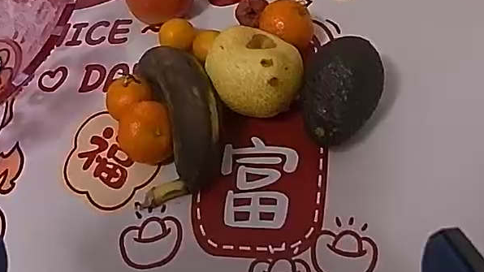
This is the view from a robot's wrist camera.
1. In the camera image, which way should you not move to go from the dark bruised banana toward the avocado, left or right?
Left.
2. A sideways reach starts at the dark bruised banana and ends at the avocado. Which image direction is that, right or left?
Right.
